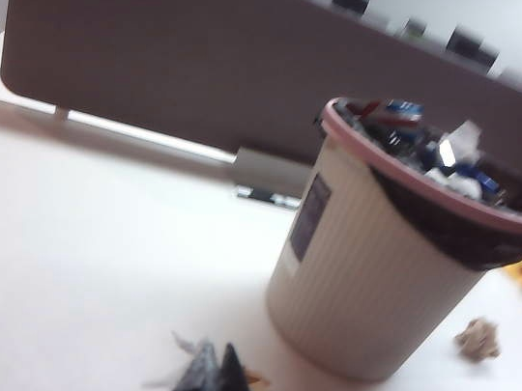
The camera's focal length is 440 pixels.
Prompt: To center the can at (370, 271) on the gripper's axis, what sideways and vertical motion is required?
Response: 4.4 inches to the right / 7.9 inches down.

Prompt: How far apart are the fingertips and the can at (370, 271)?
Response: 13.9 inches.

